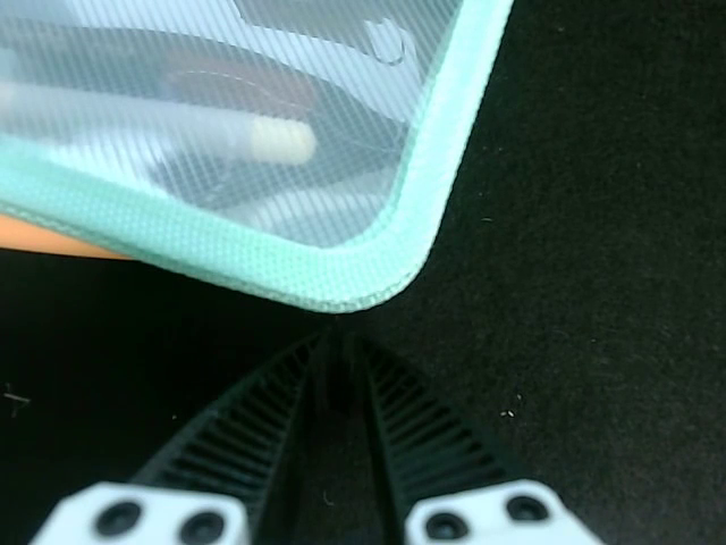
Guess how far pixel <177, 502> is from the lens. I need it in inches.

3.0

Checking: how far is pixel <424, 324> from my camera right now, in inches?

5.5

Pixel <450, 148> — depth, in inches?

4.4

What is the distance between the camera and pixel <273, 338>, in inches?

5.5

